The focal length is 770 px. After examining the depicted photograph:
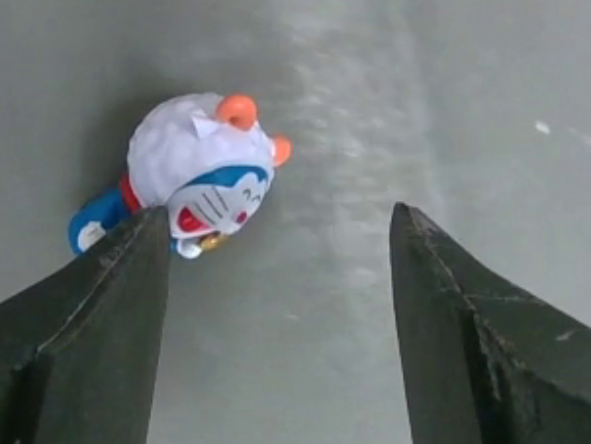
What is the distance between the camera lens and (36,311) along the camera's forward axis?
0.094 meters

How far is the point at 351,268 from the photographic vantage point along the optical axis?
0.191 m

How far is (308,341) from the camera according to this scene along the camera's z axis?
19.1 centimetres

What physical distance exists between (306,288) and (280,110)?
44mm

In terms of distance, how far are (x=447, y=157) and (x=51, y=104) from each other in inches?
3.83

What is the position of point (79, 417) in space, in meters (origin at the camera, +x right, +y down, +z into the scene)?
(-0.025, 0.022, 0.089)

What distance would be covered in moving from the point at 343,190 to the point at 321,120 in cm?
1.8

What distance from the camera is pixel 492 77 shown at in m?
0.194

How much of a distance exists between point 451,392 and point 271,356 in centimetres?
9.4

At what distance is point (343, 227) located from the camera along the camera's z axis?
0.188 m

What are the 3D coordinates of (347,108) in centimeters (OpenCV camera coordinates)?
(1.2, -2.7, 18.3)

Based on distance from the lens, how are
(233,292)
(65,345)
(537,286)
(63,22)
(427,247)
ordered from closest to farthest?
(65,345), (427,247), (63,22), (233,292), (537,286)

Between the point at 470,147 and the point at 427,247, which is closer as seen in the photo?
the point at 427,247

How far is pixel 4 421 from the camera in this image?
6.6 centimetres

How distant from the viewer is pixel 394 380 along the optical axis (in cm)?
20.2

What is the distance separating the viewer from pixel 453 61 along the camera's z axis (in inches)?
7.47

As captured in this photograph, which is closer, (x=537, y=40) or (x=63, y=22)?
(x=63, y=22)

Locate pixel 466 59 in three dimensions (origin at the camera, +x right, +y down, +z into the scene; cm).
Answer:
(4.3, -4.1, 19.1)

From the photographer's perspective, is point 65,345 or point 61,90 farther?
point 61,90

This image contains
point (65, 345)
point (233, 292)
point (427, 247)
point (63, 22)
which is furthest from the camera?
point (233, 292)

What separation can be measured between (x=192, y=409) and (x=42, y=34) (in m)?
0.092

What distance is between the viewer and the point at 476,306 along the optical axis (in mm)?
97
